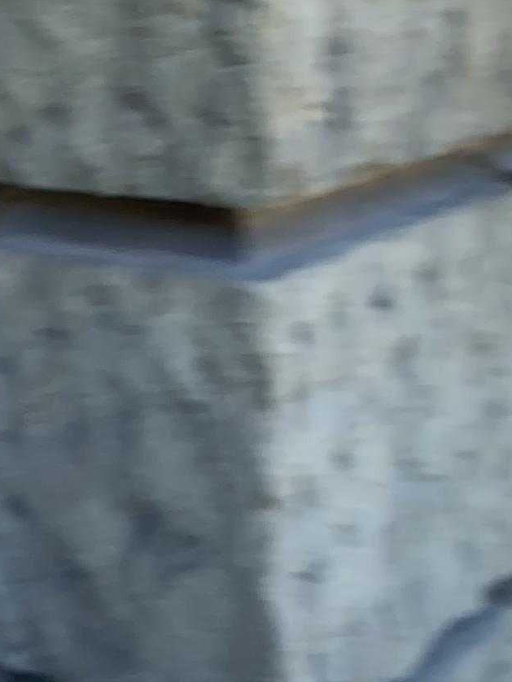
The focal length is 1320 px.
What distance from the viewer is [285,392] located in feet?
3.69

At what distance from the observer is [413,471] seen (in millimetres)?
1330

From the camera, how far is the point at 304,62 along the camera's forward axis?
3.45ft

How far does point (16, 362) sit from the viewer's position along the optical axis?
127 cm

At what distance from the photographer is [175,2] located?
105cm

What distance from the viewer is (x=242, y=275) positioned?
110cm

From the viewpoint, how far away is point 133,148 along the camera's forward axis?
1111 mm

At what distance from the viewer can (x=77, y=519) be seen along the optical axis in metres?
1.28

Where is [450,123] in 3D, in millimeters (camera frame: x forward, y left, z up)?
(1288, -192, 214)

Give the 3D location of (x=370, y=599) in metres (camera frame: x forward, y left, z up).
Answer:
(1.28, -0.11, -0.24)

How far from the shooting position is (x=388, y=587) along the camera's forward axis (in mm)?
1312

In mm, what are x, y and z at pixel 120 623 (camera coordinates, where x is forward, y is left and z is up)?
(1285, 129, -268)
